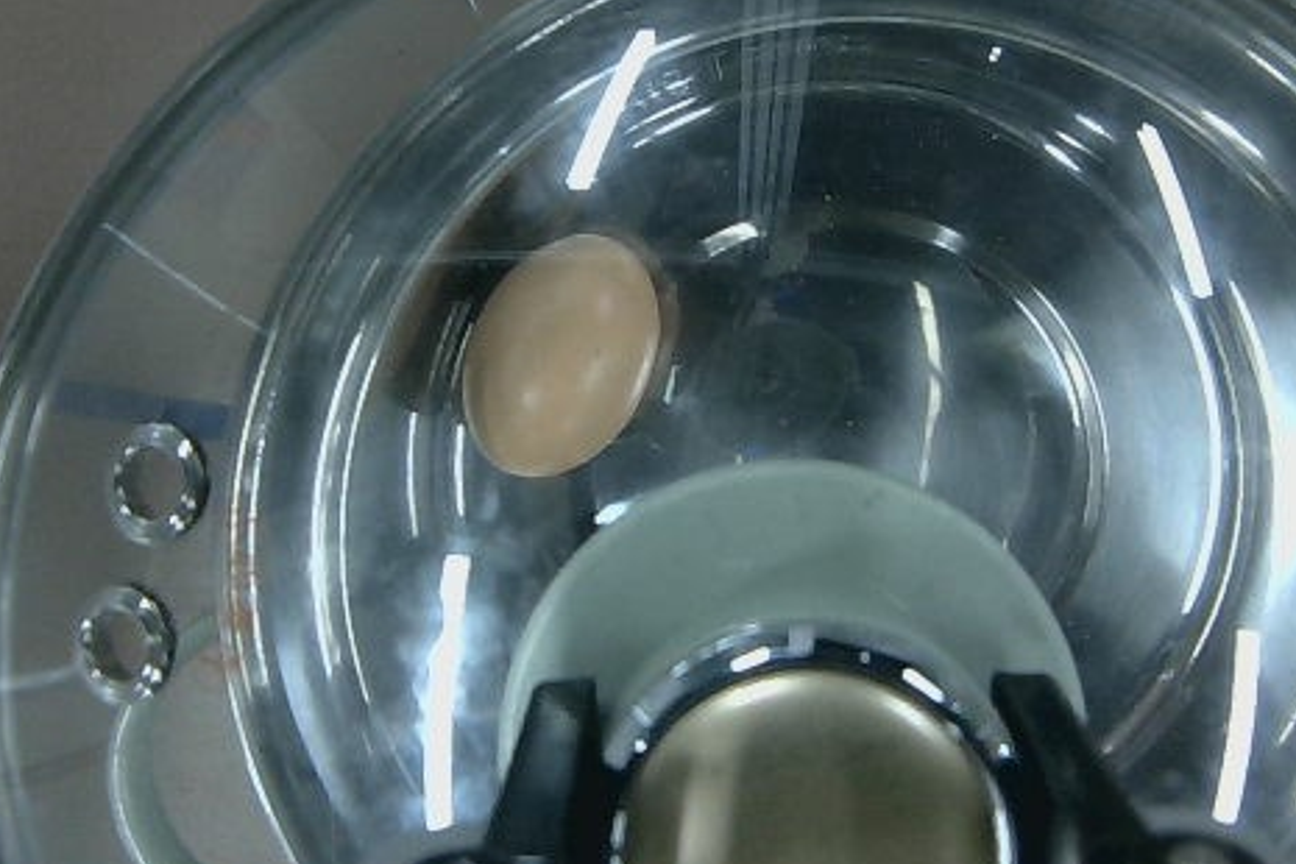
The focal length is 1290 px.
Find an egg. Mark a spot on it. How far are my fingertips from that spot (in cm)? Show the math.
Where the fingertips would meet: at (792, 757), depth ≈ 16.0 cm
Egg: at (567, 335), depth ≈ 27.5 cm
Forward = object depth - fingertip depth = 27.5 - 16.0 = 11.5 cm
Right of the fingertips ≈ -4.0 cm
Down from the fingertips ≈ -4.7 cm
Distance = √(forward² + right² + down²) = √(11.5² + (-4.0)² + (-4.7)²) = 13.1 cm
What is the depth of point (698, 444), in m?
0.290
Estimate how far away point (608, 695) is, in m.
0.157
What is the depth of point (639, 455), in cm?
28.4
